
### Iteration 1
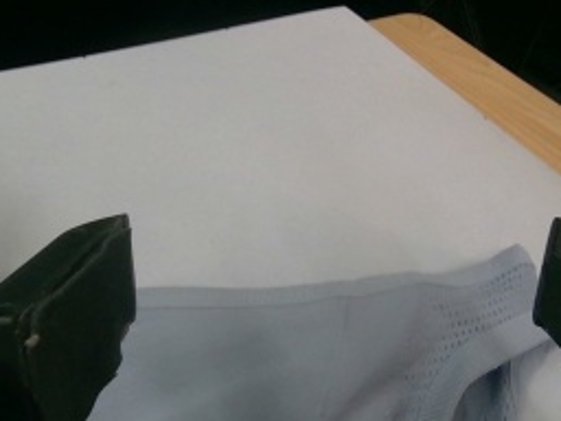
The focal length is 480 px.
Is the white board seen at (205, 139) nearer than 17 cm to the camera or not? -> No
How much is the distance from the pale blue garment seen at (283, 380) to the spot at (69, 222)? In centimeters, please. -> About 15.1 cm
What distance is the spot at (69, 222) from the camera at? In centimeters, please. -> About 26.8 cm

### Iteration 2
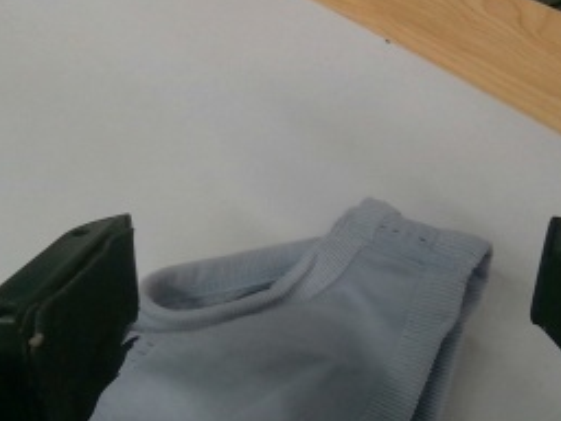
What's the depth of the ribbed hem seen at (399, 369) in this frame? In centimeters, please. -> About 13.9 cm
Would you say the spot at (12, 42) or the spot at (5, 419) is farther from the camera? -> The spot at (12, 42)
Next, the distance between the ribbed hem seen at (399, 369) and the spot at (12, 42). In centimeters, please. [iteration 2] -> About 28.6 cm
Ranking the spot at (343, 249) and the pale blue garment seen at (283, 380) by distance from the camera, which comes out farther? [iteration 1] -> The spot at (343, 249)
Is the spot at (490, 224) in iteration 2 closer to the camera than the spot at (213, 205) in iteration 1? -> Yes
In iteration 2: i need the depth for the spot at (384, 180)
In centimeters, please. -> About 20.6 cm
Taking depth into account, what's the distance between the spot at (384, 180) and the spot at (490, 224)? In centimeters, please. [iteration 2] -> About 4.6 cm
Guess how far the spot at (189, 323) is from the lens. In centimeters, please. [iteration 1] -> About 22.5 cm
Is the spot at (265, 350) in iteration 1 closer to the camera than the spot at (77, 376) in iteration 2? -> No
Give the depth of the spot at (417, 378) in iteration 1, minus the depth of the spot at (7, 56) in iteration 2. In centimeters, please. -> -7.9 cm
